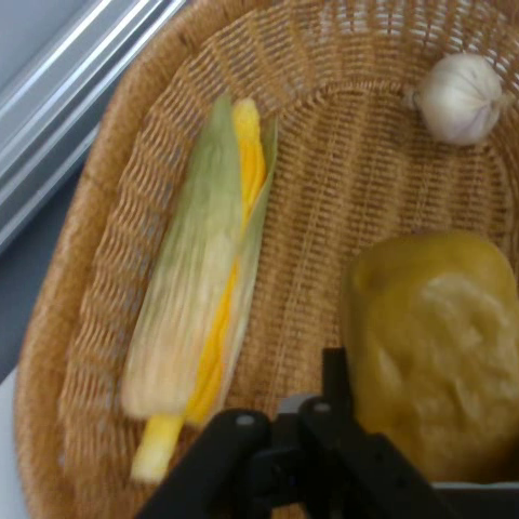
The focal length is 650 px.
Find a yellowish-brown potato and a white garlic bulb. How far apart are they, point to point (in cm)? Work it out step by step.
Yellowish-brown potato: pixel (442, 346), depth ≈ 14.2 cm
White garlic bulb: pixel (462, 97), depth ≈ 34.0 cm
Difference in the image plane ≈ 11.2 cm
Depth difference = 34.0 - 14.2 = 19.8 cm
Total distance = √(difference in the image plane² + depth difference²) = √(11.2² + 19.8²) = 22.7 cm
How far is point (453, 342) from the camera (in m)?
0.14
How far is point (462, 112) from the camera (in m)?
0.34
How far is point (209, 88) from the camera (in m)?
0.38
